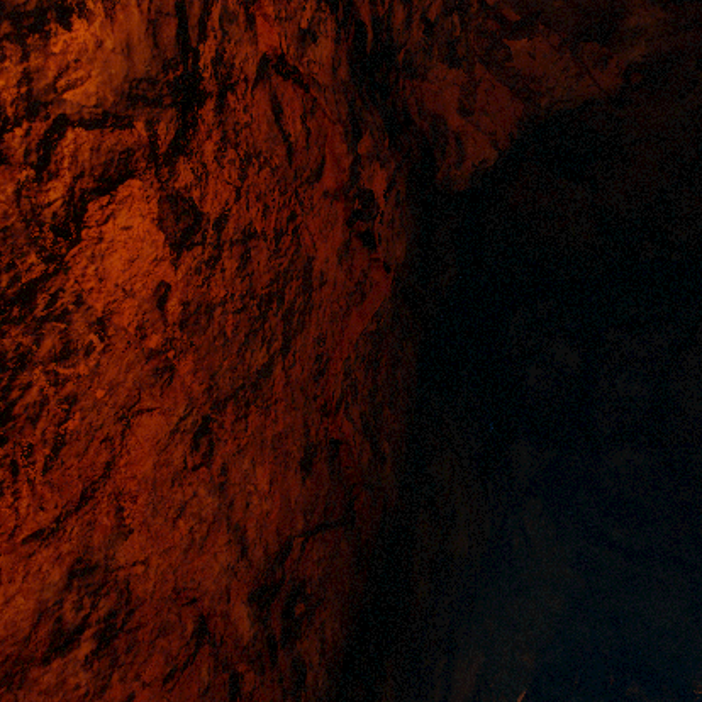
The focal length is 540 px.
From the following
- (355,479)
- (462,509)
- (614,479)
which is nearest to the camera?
(355,479)

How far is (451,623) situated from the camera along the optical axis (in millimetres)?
4305

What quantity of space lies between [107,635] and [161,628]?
164 millimetres

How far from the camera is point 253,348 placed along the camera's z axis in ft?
6.75

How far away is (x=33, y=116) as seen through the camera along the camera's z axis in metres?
1.44

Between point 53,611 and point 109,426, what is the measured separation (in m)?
0.50

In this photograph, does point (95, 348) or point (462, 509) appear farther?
point (462, 509)

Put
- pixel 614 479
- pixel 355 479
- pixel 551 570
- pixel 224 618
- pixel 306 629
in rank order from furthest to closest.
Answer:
pixel 551 570 → pixel 614 479 → pixel 355 479 → pixel 306 629 → pixel 224 618

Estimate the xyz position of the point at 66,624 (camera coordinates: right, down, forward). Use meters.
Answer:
(-0.76, 0.73, 1.48)

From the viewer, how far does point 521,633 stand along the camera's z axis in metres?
5.58

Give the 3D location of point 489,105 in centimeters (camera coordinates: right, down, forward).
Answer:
(82, -146, 317)

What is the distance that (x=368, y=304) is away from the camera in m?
2.66

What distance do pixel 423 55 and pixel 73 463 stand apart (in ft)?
8.95

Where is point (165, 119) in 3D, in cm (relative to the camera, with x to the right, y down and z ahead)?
(-62, -77, 177)

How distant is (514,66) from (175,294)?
2535mm

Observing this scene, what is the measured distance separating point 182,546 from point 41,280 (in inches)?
36.3

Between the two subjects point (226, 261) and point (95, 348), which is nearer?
point (95, 348)

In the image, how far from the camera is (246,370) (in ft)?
6.68

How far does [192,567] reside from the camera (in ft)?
5.83

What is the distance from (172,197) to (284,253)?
1.76ft

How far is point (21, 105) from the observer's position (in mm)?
1416

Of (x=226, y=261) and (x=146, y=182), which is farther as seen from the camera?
(x=226, y=261)

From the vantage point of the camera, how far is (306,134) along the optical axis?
2272 mm
